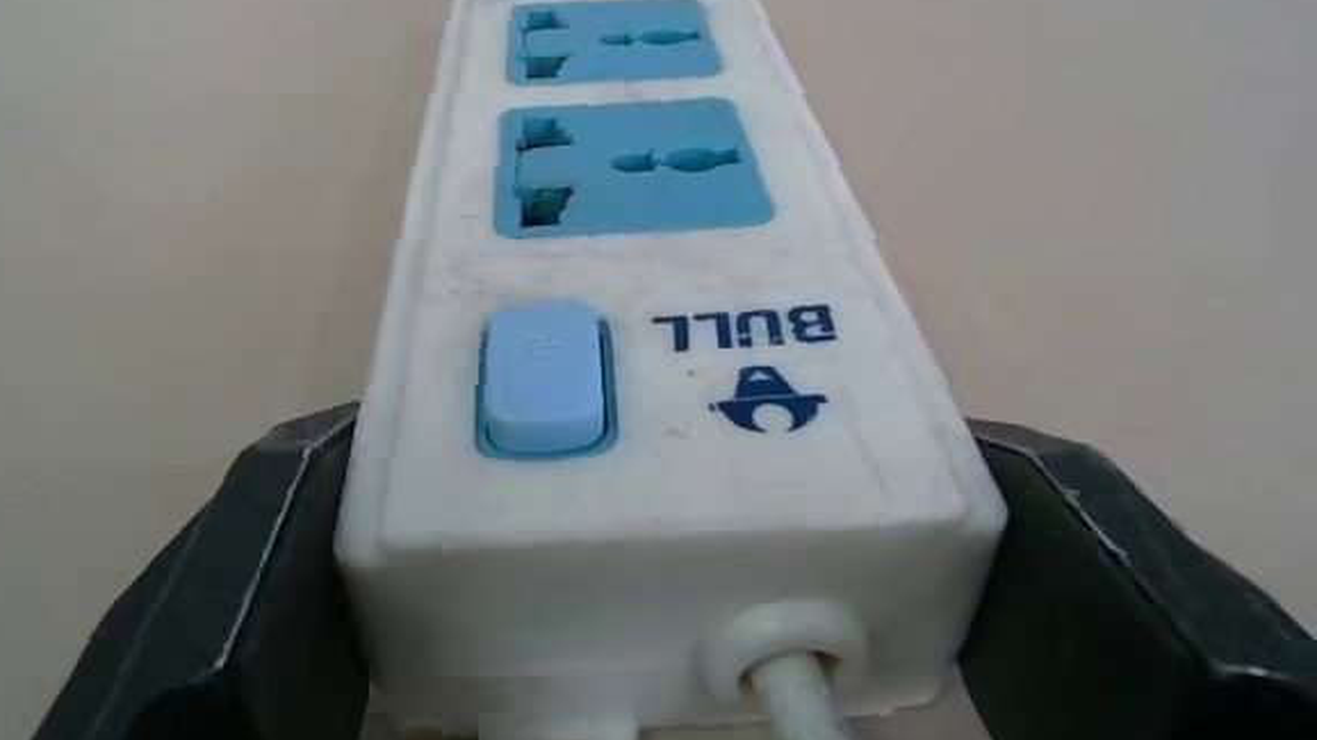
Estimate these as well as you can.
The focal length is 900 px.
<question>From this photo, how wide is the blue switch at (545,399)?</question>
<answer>1.1 centimetres</answer>
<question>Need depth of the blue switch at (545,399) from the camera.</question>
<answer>7.8 centimetres</answer>
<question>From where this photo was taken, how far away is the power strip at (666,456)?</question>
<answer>7.7 centimetres</answer>
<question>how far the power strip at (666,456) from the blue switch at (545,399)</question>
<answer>1.1 centimetres</answer>
